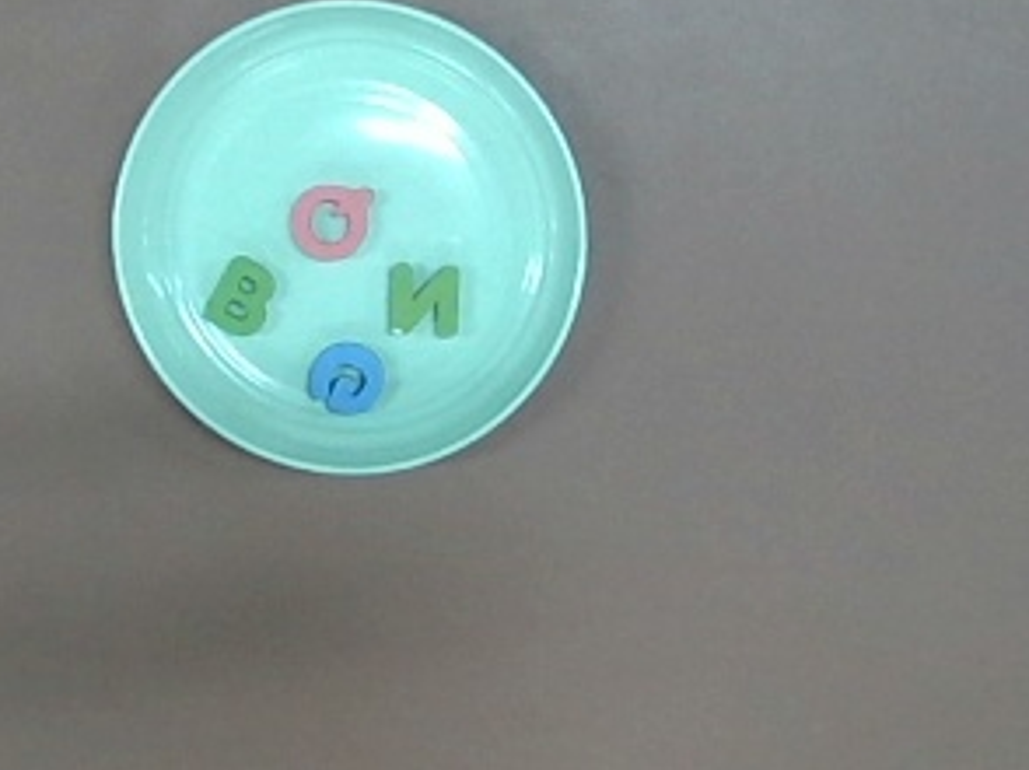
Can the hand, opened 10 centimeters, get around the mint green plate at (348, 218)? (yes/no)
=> no
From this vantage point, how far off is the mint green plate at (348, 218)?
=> Maybe 0.584 meters.
